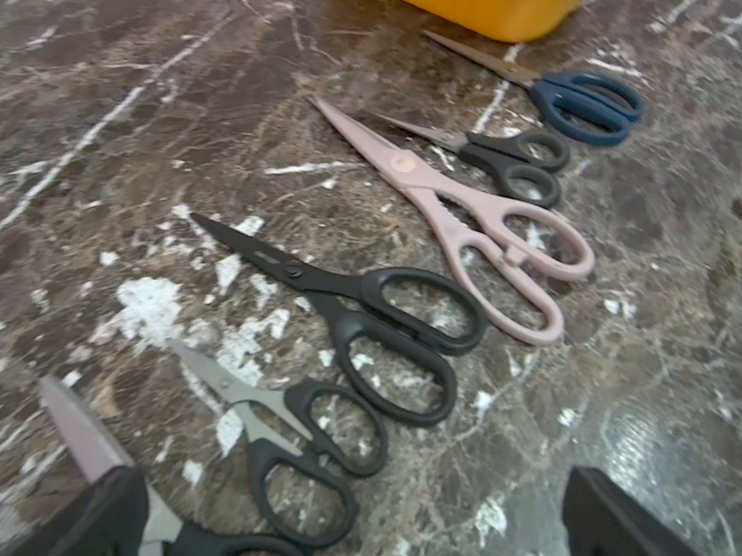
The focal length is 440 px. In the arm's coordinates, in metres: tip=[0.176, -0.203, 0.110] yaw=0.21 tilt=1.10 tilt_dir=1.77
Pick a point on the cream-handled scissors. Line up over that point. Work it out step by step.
Cream-handled scissors: pixel (418, 181)
Spot straight below the gripper: (349, 531)
Gap right in the image ≈ 0.040 m
Gap up in the image ≈ 0.166 m
Image right, in the arm's axes = (cos(yaw), sin(yaw)) = (cos(0.21), sin(0.21)) = (0.978, 0.208)
Image up, in the arm's axes = (-sin(yaw), cos(yaw)) = (-0.208, 0.978)
Move = gap right * image right + gap up * image up = 0.040 * (0.978, 0.208) + 0.166 * (-0.208, 0.978) = (0.005, 0.171) m
Target = tip + move = (0.176, -0.203) + (0.005, 0.171) = (0.181, -0.032) m
Distance to move = sqrt(0.005^2 + 0.171^2) = 0.171 m
Lined up before the move (within 0.02 m)? 0.171 >= 0.02, so no
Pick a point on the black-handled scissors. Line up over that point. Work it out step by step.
Black-handled scissors: pixel (383, 321)
Spot straight below the gripper: (349, 531)
Gap right in the image ≈ 0.016 m
Gap up in the image ≈ 0.085 m
Image right, in the arm's axes = (cos(yaw), sin(yaw)) = (cos(0.21), sin(0.21)) = (0.978, 0.208)
Image up, in the arm's axes = (-sin(yaw), cos(yaw)) = (-0.208, 0.978)
Move = gap right * image right + gap up * image up = 0.016 * (0.978, 0.208) + 0.085 * (-0.208, 0.978) = (-0.002, 0.086) m
Target = tip + move = (0.176, -0.203) + (-0.002, 0.086) = (0.174, -0.117) m
Distance to move = sqrt((-0.002)^2 + 0.086^2) = 0.086 m
Lined up before the move (within 0.02 m)? 0.086 >= 0.02, so no
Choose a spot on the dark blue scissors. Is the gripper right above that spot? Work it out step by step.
Dark blue scissors: pixel (571, 94)
Spot straight below the gripper: (349, 531)
Gap right in the image ≈ 0.151 m
Gap up in the image ≈ 0.239 m
Image right, in the arm's axes = (cos(yaw), sin(yaw)) = (cos(0.21), sin(0.21)) = (0.978, 0.208)
Image up, in the arm's axes = (-sin(yaw), cos(yaw)) = (-0.208, 0.978)
Move = gap right * image right + gap up * image up = 0.151 * (0.978, 0.208) + 0.239 * (-0.208, 0.978) = (0.098, 0.265) m
Target = tip + move = (0.176, -0.203) + (0.098, 0.265) = (0.274, 0.062) m
Distance to move = sqrt(0.098^2 + 0.265^2) = 0.283 m
Lined up (within 0.02 m)? 0.283 >= 0.02, so no
